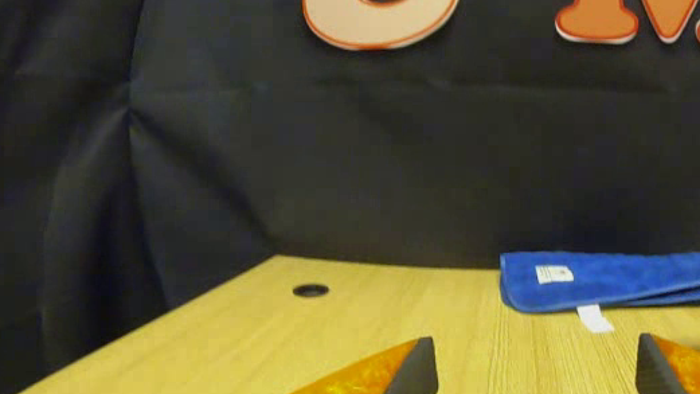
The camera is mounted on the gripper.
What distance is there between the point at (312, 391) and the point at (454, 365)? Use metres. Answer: 0.344 metres
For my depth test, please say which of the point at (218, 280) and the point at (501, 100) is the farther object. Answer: the point at (218, 280)
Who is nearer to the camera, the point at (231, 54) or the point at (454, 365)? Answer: the point at (454, 365)
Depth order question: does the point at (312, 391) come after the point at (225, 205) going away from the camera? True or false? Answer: false
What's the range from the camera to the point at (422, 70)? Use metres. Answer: 0.621 metres
